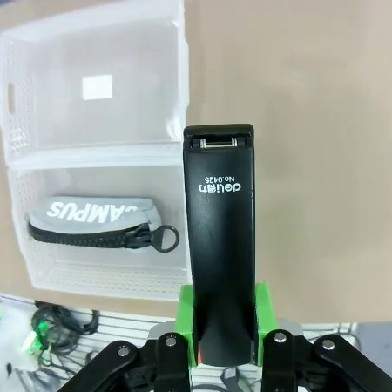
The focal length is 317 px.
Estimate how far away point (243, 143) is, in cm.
12.6
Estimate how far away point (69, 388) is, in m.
0.086
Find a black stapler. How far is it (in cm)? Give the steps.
Pixel: (221, 239)
Edges: (189, 247), (254, 244)
Apparent size = sqrt((254 - 189)^2 + (247 - 244)^2) = 65 px
True size ≈ 2.8 cm
Depth = focal length * true size / apparent size = 317 * 2.8 / 65 = 13.7 cm
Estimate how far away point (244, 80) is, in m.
0.422
